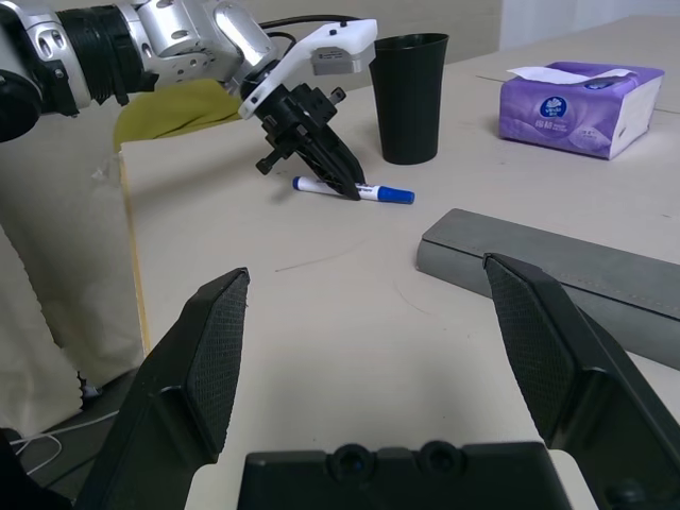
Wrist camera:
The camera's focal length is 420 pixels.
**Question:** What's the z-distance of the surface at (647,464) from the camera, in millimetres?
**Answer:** Somewhere near 67 mm.

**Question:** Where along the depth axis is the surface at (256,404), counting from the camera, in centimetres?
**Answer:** About 22.8 cm from the camera.

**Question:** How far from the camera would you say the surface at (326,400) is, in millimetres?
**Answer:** Looks like 225 mm.

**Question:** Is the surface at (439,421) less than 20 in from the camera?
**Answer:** yes

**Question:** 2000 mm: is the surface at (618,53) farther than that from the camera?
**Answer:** no

